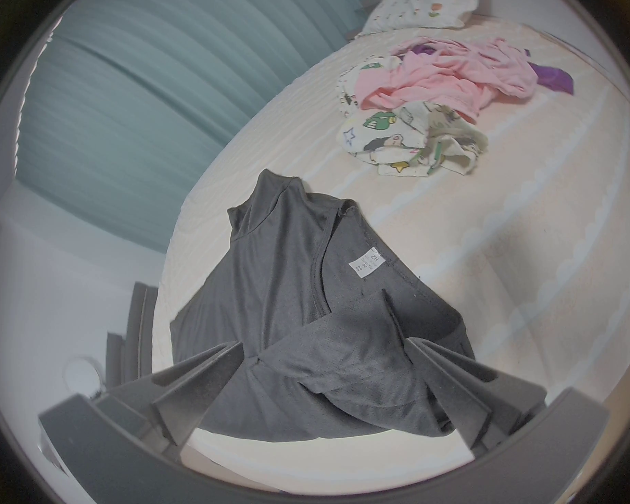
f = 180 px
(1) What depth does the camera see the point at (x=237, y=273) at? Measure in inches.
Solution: Its depth is about 11.4 inches.
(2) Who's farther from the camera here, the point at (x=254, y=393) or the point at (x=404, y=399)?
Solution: The point at (x=254, y=393) is further away.
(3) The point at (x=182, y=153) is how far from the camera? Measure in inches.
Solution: I'd estimate 47.4 inches.
